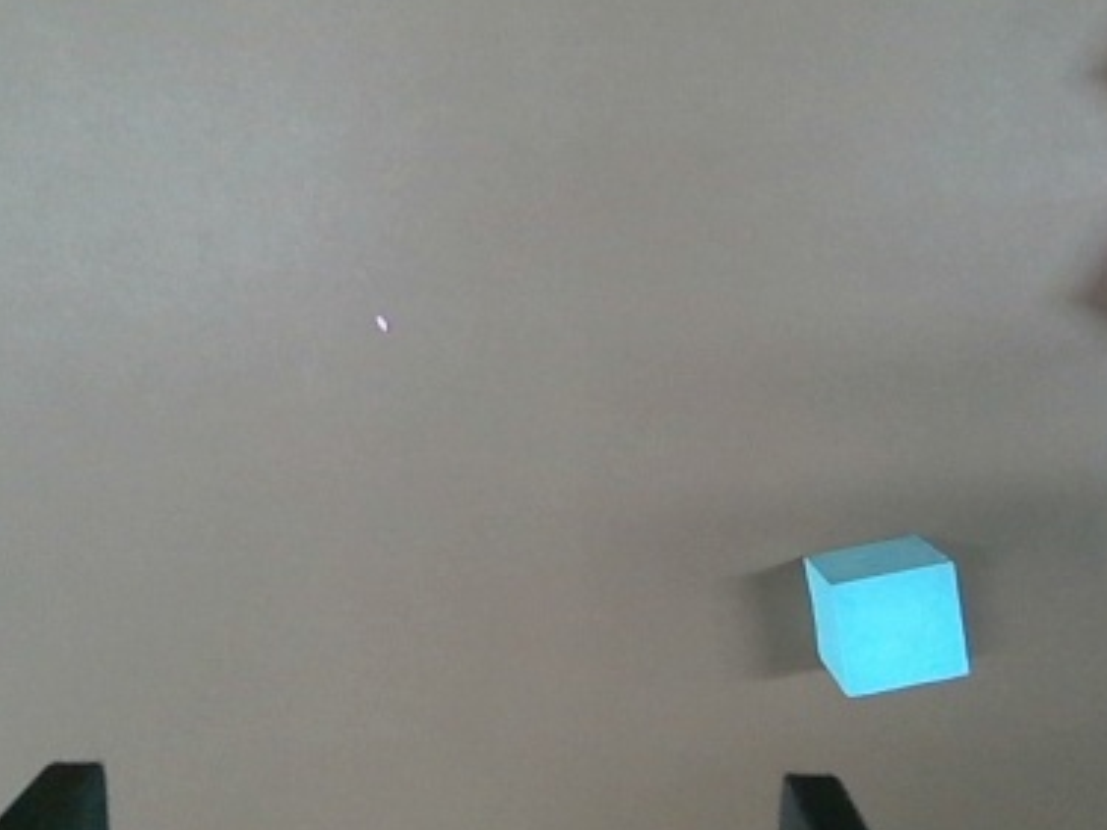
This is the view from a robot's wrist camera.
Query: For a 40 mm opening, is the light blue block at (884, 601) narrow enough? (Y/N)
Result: N
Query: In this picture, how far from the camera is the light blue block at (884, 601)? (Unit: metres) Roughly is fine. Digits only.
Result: 0.56
